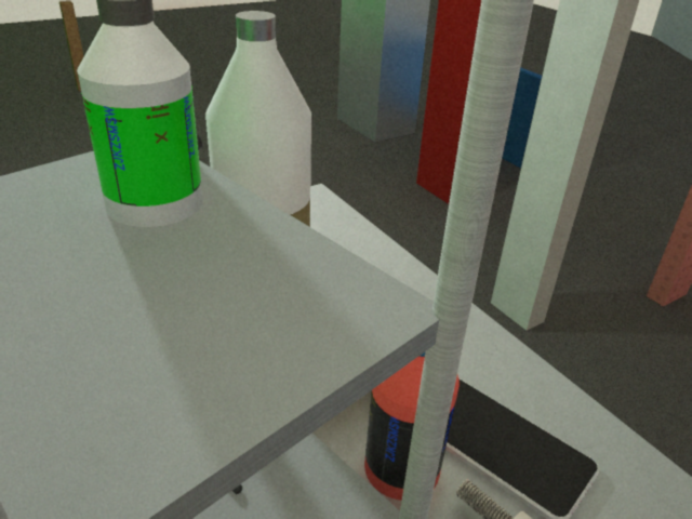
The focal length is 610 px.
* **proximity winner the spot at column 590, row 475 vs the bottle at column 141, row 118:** The bottle at column 141, row 118
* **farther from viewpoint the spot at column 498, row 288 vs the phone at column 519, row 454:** The spot at column 498, row 288
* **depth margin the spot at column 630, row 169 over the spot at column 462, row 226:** 2265 mm
